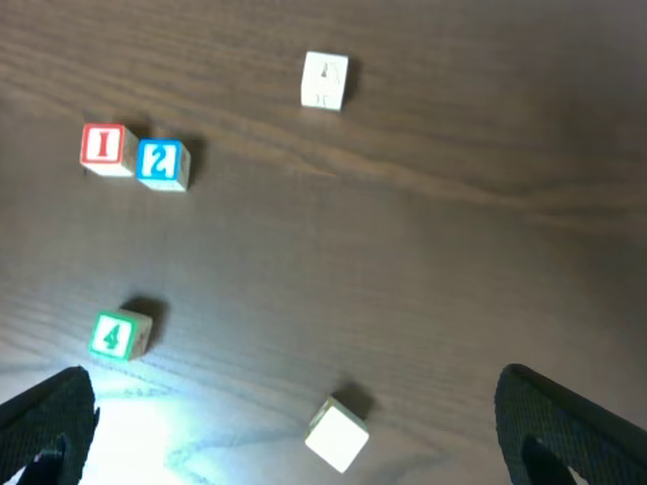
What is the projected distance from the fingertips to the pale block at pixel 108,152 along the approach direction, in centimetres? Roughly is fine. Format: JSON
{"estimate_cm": 23}
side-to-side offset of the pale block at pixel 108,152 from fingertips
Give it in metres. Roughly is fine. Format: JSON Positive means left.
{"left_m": 0.13}
